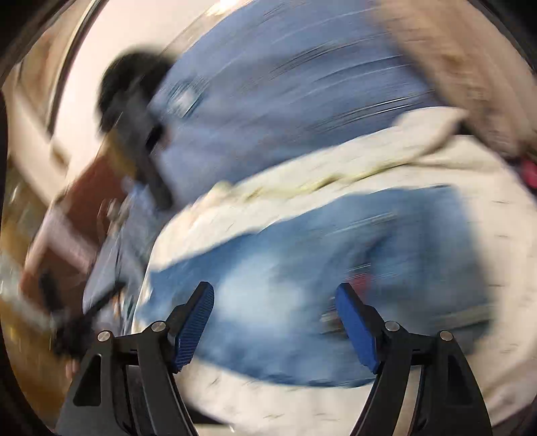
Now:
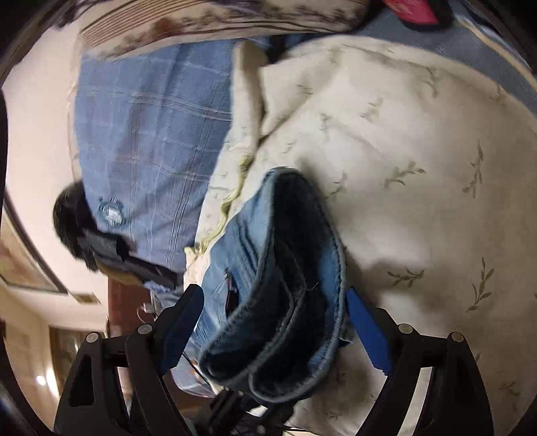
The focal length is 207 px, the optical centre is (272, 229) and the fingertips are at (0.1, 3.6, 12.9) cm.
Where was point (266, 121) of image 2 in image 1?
[442, 157]
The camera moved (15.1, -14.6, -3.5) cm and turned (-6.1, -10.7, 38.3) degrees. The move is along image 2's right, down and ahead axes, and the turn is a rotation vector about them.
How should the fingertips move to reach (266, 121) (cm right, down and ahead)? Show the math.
Same point in image 1: (442, 157)
Lens distortion: too large to triangulate
Estimated depth: about 19.7 cm
Right of the camera: about -0.6 cm
Down from the camera: about -11.4 cm
Offset = (right, down, depth) - fingertips = (-0.6, -11.4, 19.7) - (0.1, 3.6, 12.9) = (-0.7, -15.0, 6.8) cm
Between the fingers? no
